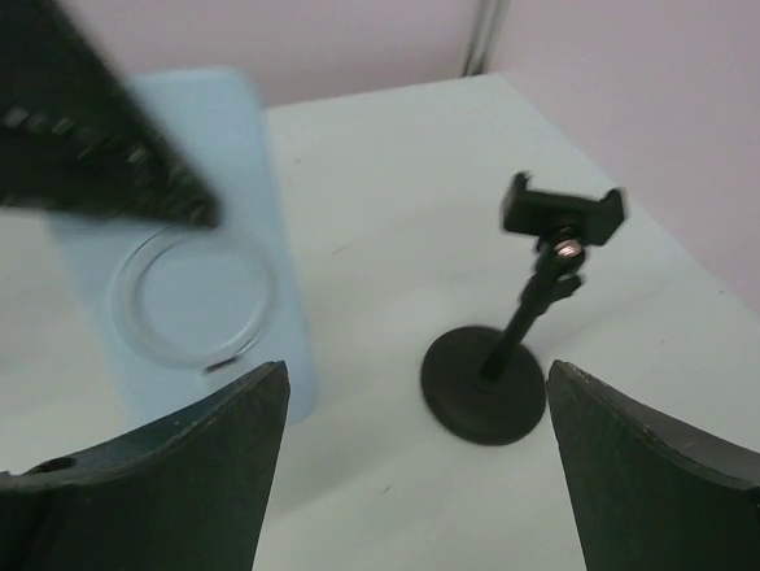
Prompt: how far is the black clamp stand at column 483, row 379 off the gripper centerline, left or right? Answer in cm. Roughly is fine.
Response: Right: 5 cm

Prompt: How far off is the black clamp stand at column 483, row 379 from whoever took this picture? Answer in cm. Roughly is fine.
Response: Approximately 43 cm

